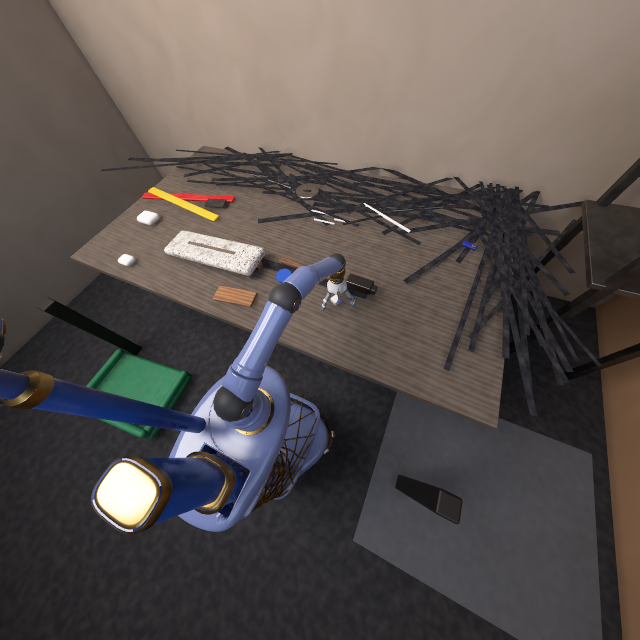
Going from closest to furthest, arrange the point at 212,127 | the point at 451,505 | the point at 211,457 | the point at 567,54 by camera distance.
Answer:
the point at 211,457 → the point at 451,505 → the point at 567,54 → the point at 212,127

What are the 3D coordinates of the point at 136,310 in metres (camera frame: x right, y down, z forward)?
(-1.717, -0.089, 2.263)

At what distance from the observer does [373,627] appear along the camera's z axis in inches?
46.65

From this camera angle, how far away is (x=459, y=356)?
3.332 ft

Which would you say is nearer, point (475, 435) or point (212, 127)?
point (475, 435)

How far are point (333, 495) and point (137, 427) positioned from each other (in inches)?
52.70

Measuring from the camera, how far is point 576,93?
109.2cm

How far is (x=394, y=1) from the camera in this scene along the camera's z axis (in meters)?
1.091

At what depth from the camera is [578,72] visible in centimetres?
104.4

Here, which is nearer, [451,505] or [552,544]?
[451,505]

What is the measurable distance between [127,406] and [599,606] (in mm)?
2212

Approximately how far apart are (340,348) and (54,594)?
210.9 centimetres

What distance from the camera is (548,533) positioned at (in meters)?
1.295

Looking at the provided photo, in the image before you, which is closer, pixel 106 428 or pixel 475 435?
pixel 475 435

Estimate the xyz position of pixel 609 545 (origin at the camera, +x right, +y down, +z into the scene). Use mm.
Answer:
(1504, 1172, 1257)

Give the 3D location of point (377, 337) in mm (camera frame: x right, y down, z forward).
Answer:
(259, 79, 1088)

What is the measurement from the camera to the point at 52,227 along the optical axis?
209.8 cm

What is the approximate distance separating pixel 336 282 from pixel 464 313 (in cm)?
60.6

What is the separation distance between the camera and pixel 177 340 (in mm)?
2069

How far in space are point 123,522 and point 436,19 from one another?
2025 millimetres

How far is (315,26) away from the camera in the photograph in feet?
4.139

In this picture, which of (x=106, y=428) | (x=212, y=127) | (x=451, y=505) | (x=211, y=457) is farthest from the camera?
(x=212, y=127)

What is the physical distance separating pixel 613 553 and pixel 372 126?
8.868ft
